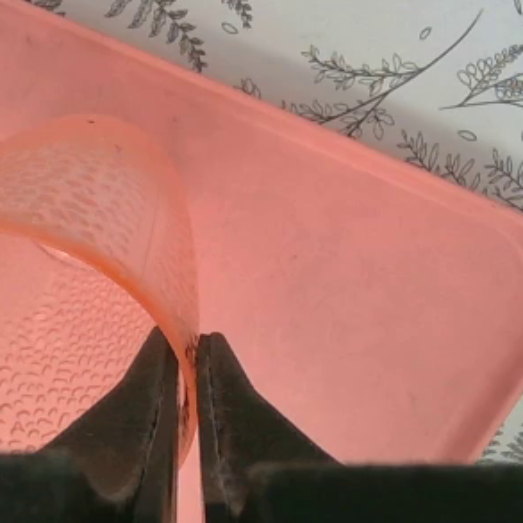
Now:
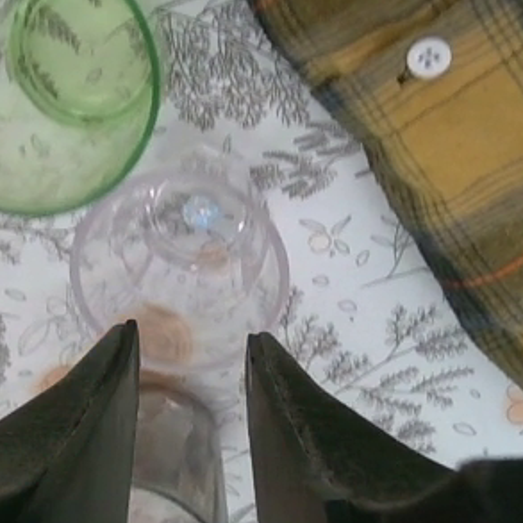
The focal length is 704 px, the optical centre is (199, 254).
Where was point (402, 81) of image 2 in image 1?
out of view
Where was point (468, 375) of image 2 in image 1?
out of view
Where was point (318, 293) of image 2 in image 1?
out of view
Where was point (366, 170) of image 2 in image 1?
out of view
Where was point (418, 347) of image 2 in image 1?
out of view
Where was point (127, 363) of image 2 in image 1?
on the gripper
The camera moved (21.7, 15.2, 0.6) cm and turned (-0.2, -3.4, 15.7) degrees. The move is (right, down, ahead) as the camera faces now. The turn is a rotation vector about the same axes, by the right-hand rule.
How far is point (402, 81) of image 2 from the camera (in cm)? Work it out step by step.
In image 1: out of view, so can't triangulate
Depth by eye: about 21.1 cm
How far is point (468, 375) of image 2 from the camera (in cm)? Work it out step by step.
In image 1: out of view, so can't triangulate
Depth by eye: about 28.4 cm
